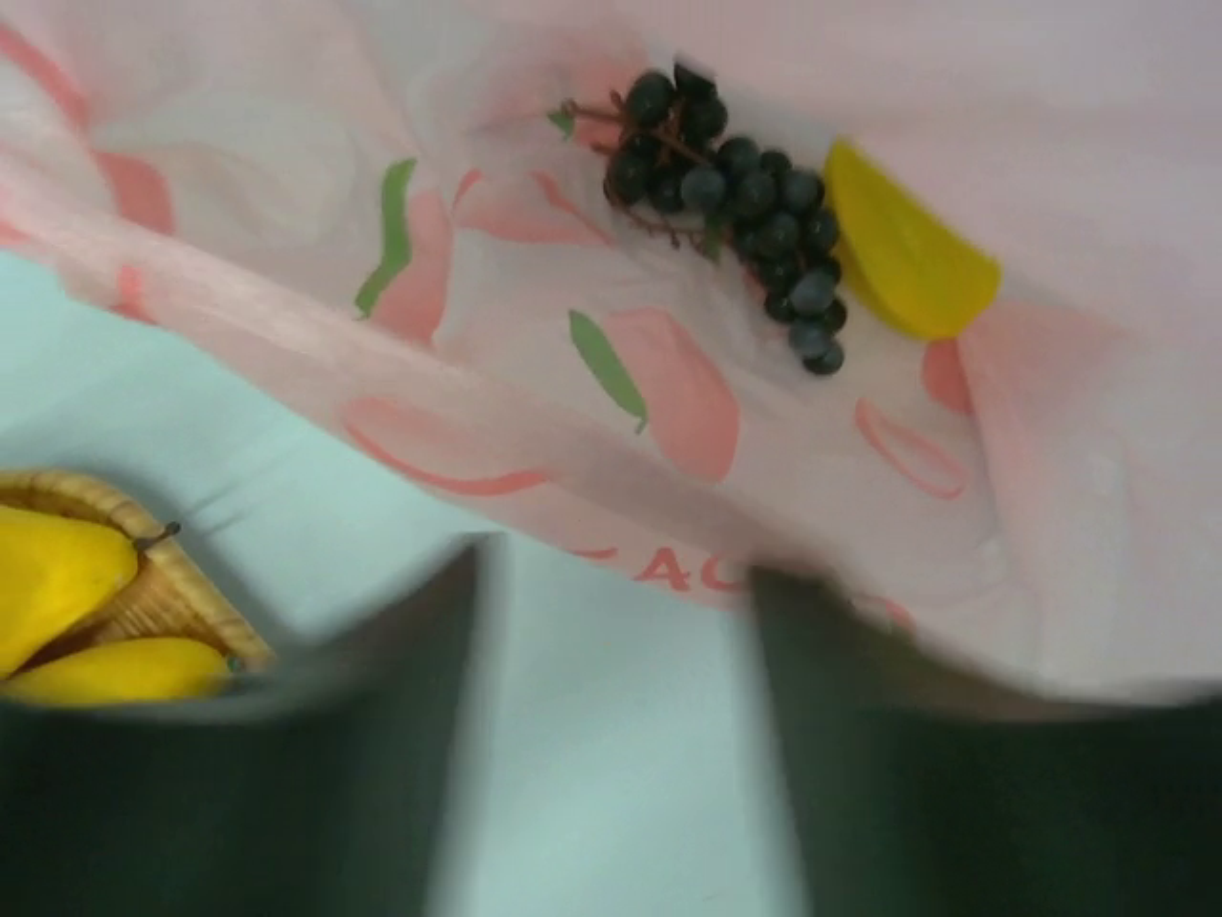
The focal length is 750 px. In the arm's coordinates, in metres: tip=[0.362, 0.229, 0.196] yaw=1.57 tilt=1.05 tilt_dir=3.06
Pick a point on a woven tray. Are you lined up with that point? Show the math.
Woven tray: at (144, 598)
Spot straight below the gripper: (566, 564)
Offset right in the picture: about -0.163 m
Offset up in the picture: about -0.013 m
Picture right, in the arm's axes = (cos(yaw), sin(yaw)) = (cos(1.57), sin(1.57)) = (0.001, 1.000)
Picture up, in the arm's axes = (-sin(yaw), cos(yaw)) = (-1.000, 0.001)
Move = offset right * picture right + offset up * picture up = -0.163 * (0.001, 1.000) + (-0.013) * (-1.000, 0.001) = (0.013, -0.163) m
Target = tip + move = (0.362, 0.229) + (0.013, -0.163) = (0.375, 0.066) m
Length of the move = sqrt(0.013^2 + (-0.163)^2) = 0.164 m
Lined up (within 0.02 m)? 0.164 >= 0.02, so no
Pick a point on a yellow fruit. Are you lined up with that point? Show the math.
Yellow fruit: at (915, 264)
Spot straight below the gripper: (566, 564)
Offset right in the picture: about 0.146 m
Offset up in the picture: about 0.125 m
Picture right, in the arm's axes = (cos(yaw), sin(yaw)) = (cos(1.57), sin(1.57)) = (0.001, 1.000)
Picture up, in the arm's axes = (-sin(yaw), cos(yaw)) = (-1.000, 0.001)
Move = offset right * picture right + offset up * picture up = 0.146 * (0.001, 1.000) + 0.125 * (-1.000, 0.001) = (-0.125, 0.146) m
Target = tip + move = (0.362, 0.229) + (-0.125, 0.146) = (0.237, 0.375) m
Length of the move = sqrt((-0.125)^2 + 0.146^2) = 0.192 m
Lined up (within 0.02 m)? 0.192 >= 0.02, so no
